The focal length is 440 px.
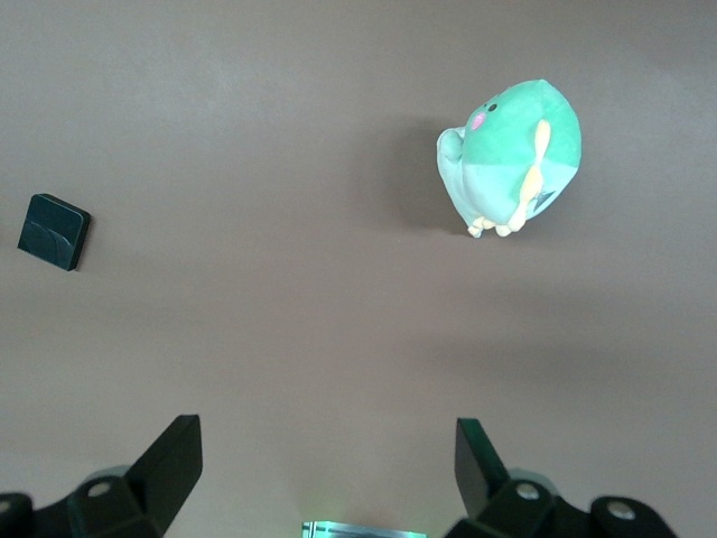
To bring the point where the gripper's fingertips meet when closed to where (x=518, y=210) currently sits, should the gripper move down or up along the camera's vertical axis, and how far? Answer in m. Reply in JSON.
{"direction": "up", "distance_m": 0.113}

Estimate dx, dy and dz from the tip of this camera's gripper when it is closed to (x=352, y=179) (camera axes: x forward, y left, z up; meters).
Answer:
(0.390, 0.001, 0.176)

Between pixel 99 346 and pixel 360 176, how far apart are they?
1.460 ft

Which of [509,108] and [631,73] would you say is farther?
[631,73]

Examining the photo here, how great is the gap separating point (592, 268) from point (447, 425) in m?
0.294

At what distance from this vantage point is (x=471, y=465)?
127 mm

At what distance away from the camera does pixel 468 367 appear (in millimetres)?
603

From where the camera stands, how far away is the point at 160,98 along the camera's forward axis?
1.770 ft

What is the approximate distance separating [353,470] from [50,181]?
0.582 metres

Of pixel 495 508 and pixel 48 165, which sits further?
pixel 48 165

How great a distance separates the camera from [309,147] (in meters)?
0.546

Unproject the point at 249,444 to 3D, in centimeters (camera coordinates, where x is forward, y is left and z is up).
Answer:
(64.4, 16.7, -25.9)

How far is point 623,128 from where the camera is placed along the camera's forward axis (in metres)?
0.526

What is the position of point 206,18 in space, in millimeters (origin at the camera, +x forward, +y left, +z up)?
(517, 186, 304)

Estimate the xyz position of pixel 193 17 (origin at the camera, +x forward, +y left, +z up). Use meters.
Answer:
(0.518, 0.203, 0.305)

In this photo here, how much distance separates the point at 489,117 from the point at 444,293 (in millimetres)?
262

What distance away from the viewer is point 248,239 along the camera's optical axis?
57.5 centimetres

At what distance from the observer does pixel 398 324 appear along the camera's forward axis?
593 millimetres

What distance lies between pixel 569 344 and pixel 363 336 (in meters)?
0.282

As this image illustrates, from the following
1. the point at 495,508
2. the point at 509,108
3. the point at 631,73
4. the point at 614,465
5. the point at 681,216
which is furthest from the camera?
the point at 614,465

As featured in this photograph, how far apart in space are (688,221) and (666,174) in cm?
6.9

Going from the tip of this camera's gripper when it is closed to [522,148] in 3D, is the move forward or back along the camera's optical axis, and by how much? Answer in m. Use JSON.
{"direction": "forward", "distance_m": 0.197}

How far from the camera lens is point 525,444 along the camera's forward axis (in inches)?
24.65

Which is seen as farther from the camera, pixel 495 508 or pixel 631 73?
pixel 631 73

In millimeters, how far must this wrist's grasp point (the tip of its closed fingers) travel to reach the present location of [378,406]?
478

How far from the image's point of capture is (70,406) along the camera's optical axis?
642 mm

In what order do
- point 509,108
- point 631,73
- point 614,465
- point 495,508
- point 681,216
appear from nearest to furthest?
point 495,508 → point 509,108 → point 631,73 → point 681,216 → point 614,465
